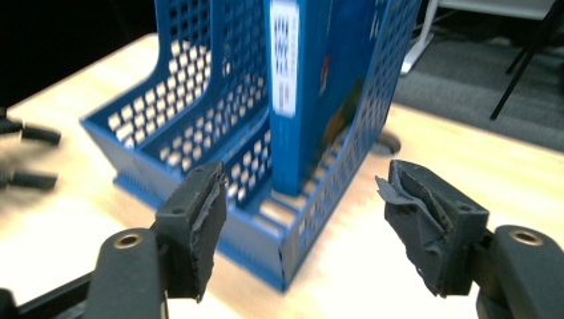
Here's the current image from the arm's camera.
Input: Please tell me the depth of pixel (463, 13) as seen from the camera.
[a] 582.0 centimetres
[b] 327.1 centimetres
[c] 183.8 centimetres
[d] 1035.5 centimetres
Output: [c]
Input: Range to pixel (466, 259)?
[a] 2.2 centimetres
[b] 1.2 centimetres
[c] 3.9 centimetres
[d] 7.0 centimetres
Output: [d]
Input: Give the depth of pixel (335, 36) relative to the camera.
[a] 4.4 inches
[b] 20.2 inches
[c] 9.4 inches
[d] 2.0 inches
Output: [c]
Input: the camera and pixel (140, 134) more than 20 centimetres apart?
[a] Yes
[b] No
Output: [a]
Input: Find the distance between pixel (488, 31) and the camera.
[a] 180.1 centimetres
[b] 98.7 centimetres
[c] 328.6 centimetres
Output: [a]
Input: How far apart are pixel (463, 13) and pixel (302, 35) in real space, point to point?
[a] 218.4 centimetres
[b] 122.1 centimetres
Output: [a]
